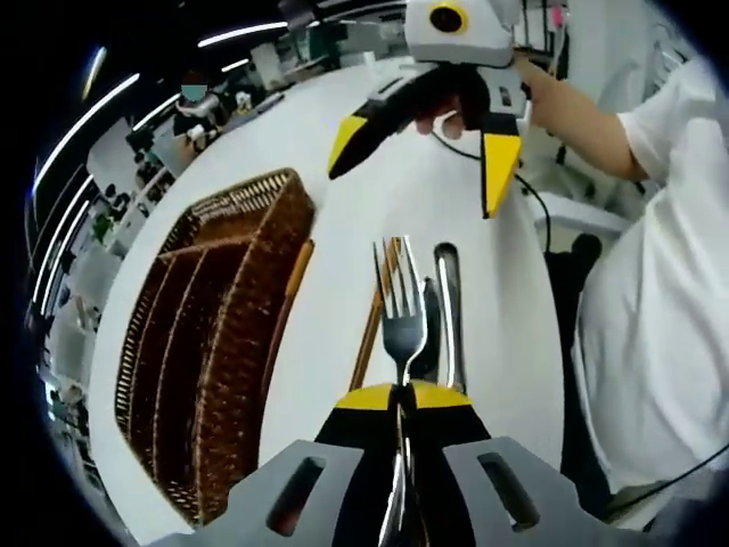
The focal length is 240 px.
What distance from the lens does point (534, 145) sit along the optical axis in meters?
1.179

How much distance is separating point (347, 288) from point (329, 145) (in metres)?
0.274

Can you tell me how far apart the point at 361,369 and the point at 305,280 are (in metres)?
0.093

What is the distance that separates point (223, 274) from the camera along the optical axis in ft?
0.672

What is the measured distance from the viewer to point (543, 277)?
0.155 metres

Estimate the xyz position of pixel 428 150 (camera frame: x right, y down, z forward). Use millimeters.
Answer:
(47, -161, 266)

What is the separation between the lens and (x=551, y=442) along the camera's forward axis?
0.322 feet

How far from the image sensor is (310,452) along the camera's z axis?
5.5cm

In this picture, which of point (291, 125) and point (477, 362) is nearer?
point (477, 362)

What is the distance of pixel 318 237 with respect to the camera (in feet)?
0.726

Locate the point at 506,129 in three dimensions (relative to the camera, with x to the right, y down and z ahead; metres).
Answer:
(0.062, -0.082, 0.101)

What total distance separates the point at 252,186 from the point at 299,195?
81mm

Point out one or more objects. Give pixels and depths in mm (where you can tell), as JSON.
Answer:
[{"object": "fork", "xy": [401, 310]}, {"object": "wooden chopstick", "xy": [375, 319], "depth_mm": 166}, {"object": "knife", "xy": [449, 302], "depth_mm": 160}]

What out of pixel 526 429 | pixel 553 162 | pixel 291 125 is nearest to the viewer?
pixel 526 429

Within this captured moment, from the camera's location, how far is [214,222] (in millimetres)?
284

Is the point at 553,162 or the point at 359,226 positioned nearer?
the point at 359,226

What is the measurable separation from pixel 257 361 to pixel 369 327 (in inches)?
3.61

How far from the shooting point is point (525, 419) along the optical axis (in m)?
0.111
